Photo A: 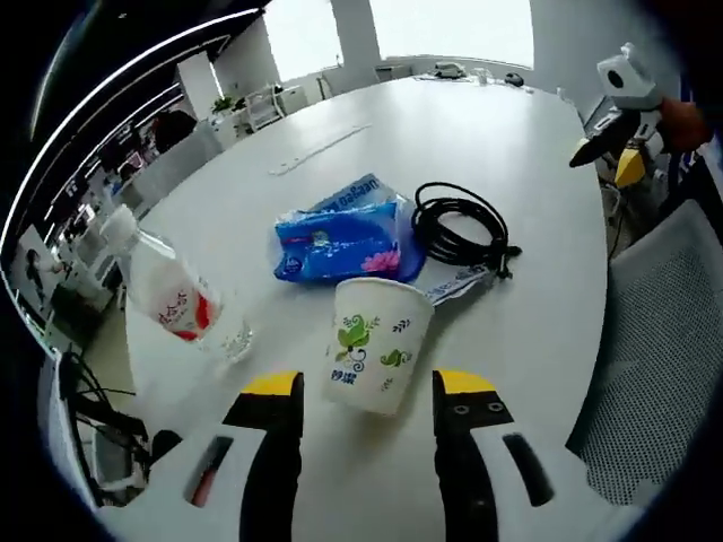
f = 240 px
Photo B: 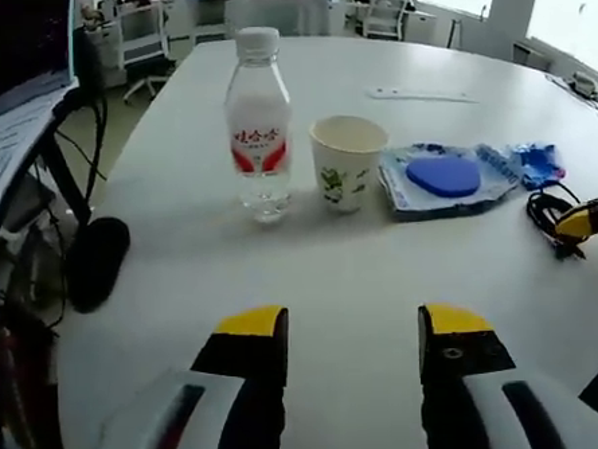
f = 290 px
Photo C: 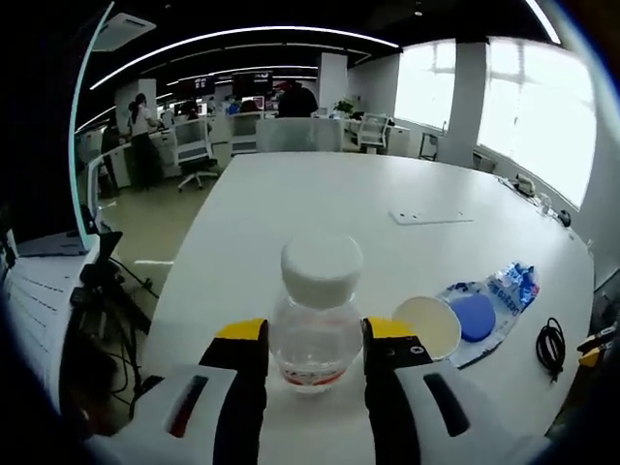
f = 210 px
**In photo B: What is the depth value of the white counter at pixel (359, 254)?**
0.253 metres

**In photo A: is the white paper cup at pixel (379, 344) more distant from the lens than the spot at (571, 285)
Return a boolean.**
false

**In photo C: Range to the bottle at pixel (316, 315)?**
0.079 metres

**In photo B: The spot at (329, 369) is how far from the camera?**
0.186 metres

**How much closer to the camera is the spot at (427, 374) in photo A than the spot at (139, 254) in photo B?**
0.083 metres

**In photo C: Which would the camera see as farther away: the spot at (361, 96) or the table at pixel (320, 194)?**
the spot at (361, 96)

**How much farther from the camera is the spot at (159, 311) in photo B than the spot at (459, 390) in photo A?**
0.129 metres

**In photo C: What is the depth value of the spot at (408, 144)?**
3.072 metres

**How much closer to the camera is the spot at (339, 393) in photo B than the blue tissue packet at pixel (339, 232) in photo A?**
0.064 metres

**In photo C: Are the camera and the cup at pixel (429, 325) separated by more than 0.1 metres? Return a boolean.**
true

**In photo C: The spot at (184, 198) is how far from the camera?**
2.063 metres

